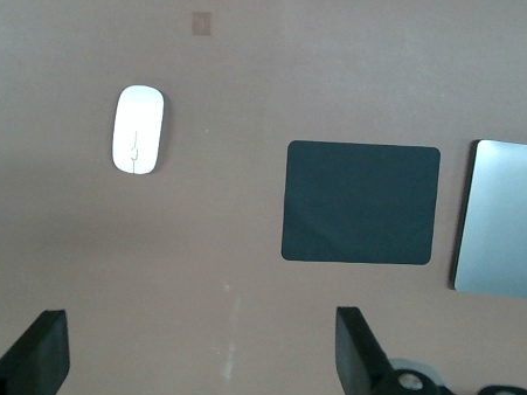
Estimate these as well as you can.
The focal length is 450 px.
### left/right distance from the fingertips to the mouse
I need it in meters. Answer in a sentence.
To be in line with the mouse, the fingertips should slide 0.110 meters left.

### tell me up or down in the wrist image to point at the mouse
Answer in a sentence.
Judging by the wrist camera, the tool tip reaches alignment with the mouse by moving up.

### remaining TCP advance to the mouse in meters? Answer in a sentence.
The approach-axis offset between the TCP and the mouse is 0.419 meters.

